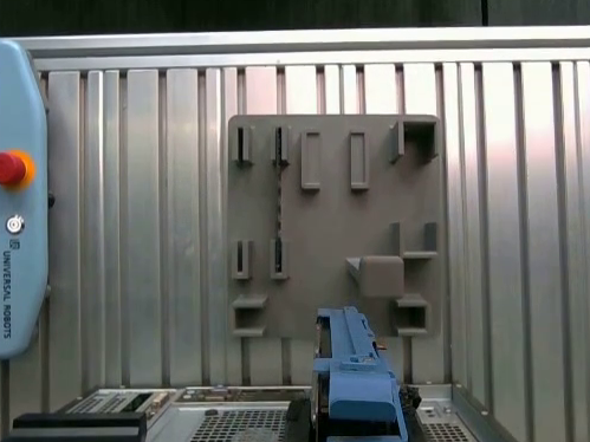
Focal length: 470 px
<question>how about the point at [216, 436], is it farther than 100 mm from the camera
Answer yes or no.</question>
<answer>yes</answer>
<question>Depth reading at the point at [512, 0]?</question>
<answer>1273 mm</answer>
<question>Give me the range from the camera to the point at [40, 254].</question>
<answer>434 mm</answer>
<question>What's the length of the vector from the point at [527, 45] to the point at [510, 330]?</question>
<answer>287 mm</answer>
